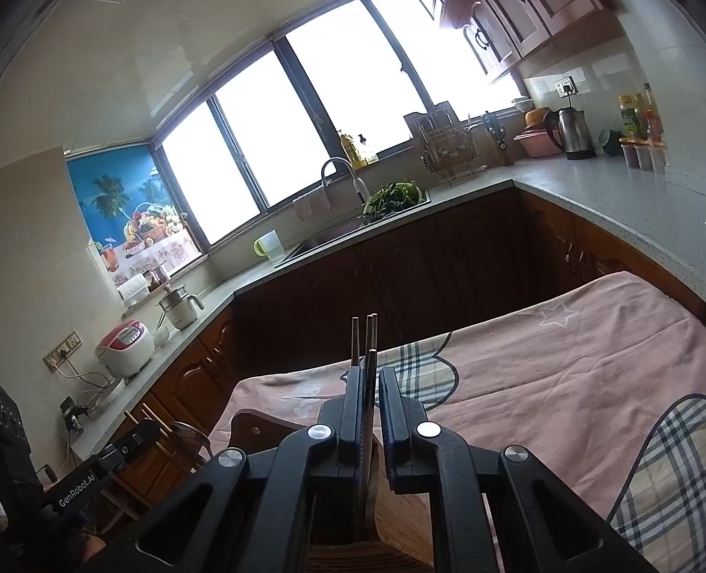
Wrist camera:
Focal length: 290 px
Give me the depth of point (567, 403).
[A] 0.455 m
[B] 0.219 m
B
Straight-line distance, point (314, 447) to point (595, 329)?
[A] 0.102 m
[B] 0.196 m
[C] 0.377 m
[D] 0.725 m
C
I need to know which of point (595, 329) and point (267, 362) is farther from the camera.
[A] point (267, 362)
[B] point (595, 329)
A
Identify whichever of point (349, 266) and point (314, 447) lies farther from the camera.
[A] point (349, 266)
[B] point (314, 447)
A
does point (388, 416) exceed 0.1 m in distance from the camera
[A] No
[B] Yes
A
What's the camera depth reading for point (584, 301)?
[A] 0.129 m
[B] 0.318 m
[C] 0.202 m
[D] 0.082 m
B
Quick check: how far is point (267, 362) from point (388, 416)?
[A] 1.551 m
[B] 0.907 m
A
